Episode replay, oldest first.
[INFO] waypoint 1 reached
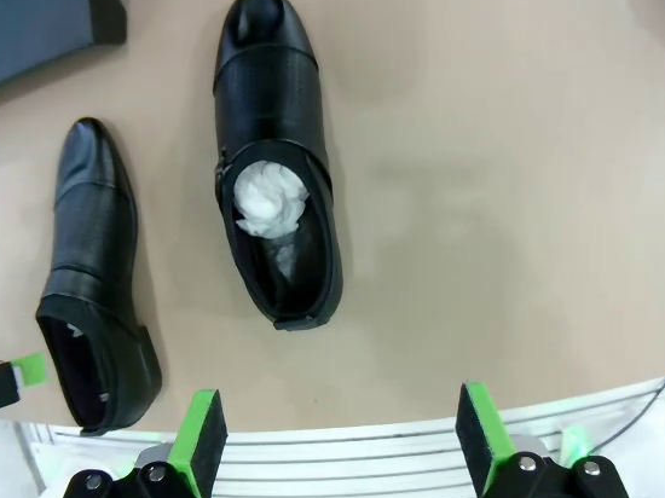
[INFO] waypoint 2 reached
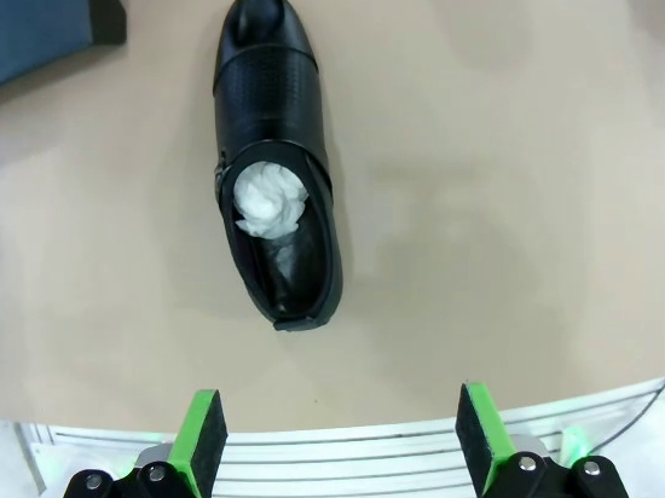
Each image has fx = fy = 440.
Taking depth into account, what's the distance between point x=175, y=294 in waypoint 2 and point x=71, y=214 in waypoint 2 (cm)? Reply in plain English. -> Roughly 13.7 centimeters.
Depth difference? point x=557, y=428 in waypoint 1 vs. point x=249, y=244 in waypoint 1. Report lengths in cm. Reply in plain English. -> Roughly 19.4 centimeters farther from the camera.
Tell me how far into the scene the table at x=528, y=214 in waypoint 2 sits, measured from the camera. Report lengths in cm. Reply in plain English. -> I'd say 34.8 centimeters.
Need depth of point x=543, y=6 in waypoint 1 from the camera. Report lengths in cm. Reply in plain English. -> Around 32.3 centimeters.
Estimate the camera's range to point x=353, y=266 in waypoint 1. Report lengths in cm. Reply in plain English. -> Its depth is about 36.5 centimeters.
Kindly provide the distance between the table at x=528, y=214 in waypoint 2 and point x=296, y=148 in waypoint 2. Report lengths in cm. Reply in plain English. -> Around 20.8 centimeters, point to point.
